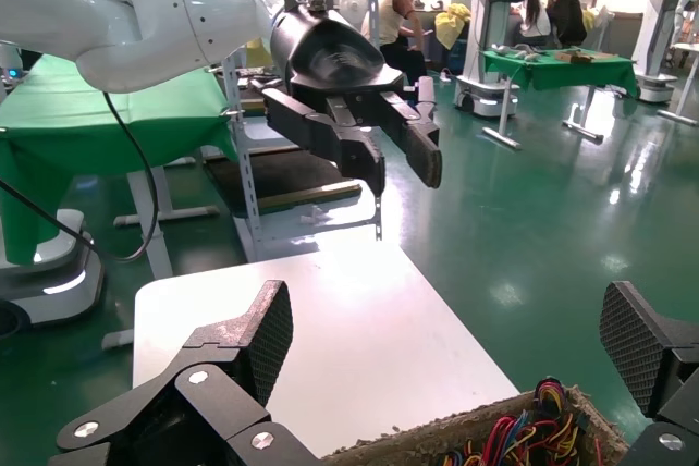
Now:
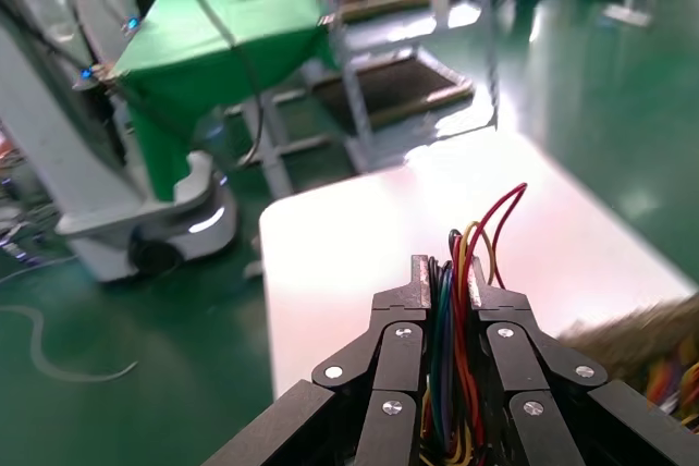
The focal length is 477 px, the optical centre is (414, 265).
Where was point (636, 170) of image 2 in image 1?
[499, 272]
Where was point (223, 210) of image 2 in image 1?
[86, 274]
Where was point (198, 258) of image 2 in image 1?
[47, 323]
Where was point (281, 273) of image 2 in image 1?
[149, 355]
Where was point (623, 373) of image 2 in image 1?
[429, 462]
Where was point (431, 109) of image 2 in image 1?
[319, 200]
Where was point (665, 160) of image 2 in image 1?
[523, 266]
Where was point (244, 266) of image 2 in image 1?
[103, 335]
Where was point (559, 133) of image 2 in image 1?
[436, 231]
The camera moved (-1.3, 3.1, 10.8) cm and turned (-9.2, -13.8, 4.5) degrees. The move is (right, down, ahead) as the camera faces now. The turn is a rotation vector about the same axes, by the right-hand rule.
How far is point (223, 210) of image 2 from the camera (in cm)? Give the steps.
In image 1: (86, 274)
Lens distortion: small
With the camera's turn undone = (86, 274) rotated by (9.2, 13.8, -4.5) degrees = (231, 219)
Parallax in y = 219 - 210 = 9 px, too small to triangulate
Depth ≈ 203.6 cm
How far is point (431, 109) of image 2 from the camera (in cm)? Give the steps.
In image 1: (319, 200)
Lens distortion: small
With the camera's turn undone = (319, 200) rotated by (9.2, 13.8, -4.5) degrees = (426, 125)
Parallax in y = 125 - 109 = 16 px
Pixels from centre = 125 - 265 = -140 px
Depth = (focal length × move down - pixels from centre × move ahead) / parallax = (477 × 3.1 - (-140) × 10.8) / 16 = (1478.7 - (-1512)) / 16 = 2990.7 / 16 = 186.9 cm
